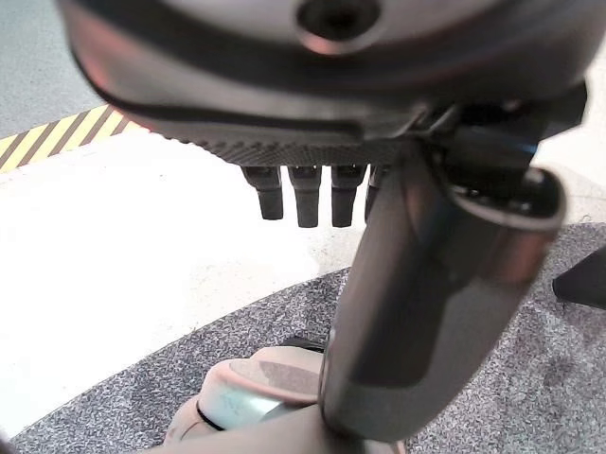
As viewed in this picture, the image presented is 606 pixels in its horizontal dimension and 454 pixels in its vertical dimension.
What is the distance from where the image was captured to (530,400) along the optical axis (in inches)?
17.61

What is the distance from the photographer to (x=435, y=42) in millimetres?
47

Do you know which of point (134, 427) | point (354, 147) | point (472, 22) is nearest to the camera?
point (472, 22)

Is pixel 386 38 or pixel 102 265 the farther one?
pixel 102 265

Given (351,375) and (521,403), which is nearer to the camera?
(351,375)

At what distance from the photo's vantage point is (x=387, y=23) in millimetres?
46

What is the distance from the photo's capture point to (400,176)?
0.070 meters

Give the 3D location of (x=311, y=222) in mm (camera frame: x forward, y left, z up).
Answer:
(216, 5, 12)

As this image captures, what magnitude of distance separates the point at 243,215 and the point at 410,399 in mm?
471

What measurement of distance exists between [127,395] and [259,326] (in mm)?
221

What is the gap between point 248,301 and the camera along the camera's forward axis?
0.480 m

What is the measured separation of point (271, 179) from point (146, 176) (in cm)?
50.0

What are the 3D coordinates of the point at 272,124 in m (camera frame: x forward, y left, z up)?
(0.065, 0.010, 0.026)

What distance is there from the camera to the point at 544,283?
503 mm

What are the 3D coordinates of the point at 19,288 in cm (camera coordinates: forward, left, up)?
(47.6, 50.2, -8.4)

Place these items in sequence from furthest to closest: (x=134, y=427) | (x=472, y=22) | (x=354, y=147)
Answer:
(x=134, y=427)
(x=354, y=147)
(x=472, y=22)

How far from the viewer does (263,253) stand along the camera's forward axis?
502 mm

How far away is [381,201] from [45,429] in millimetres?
624

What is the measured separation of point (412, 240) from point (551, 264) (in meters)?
0.600

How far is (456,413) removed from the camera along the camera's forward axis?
17.35 inches

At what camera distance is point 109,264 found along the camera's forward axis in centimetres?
49.2

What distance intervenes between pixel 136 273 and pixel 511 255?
0.557 m

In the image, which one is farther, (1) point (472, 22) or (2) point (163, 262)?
(2) point (163, 262)
